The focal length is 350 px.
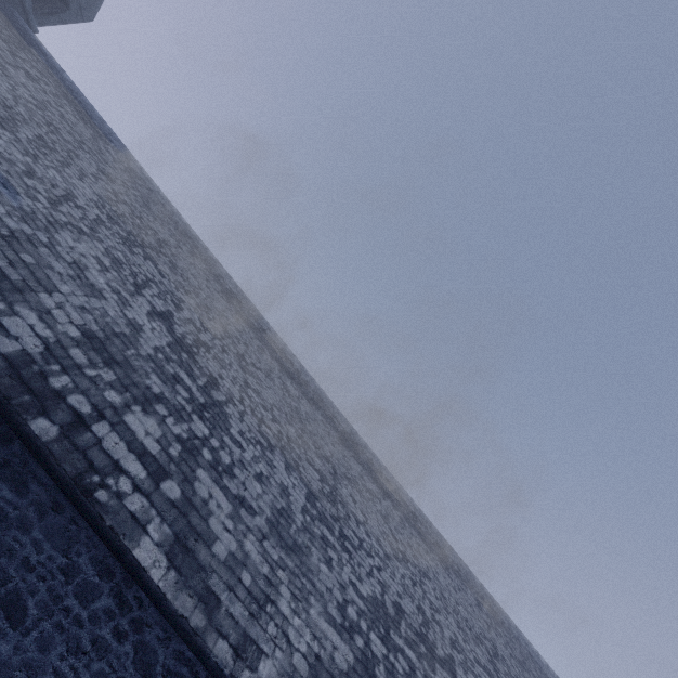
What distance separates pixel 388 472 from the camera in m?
13.2

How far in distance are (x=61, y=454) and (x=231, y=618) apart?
327cm

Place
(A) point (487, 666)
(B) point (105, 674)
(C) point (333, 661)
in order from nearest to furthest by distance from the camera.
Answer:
1. (B) point (105, 674)
2. (C) point (333, 661)
3. (A) point (487, 666)

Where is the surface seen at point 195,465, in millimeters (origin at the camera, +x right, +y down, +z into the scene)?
(-2582, 2262, 6188)

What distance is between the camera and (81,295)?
6.63 metres

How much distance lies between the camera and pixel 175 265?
10.6 metres

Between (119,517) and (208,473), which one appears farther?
(208,473)

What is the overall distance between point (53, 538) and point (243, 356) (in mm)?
6401

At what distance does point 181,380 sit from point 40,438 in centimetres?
297

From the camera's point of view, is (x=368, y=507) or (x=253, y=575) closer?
(x=253, y=575)

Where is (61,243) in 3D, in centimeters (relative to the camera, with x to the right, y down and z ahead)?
(-572, -197, 709)

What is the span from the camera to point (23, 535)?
4244 millimetres

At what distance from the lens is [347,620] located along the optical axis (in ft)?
22.0

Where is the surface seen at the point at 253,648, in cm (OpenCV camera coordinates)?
(-122, 439, 491)

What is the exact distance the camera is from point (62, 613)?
4164 mm

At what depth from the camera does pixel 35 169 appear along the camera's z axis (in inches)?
314

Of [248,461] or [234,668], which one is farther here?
[248,461]

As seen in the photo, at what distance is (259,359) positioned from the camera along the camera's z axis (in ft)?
36.8

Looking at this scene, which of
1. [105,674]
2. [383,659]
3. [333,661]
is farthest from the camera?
[383,659]

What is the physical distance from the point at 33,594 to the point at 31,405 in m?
2.26

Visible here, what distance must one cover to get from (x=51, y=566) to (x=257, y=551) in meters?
2.93

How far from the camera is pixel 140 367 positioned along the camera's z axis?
662cm

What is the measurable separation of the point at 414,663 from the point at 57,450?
816cm
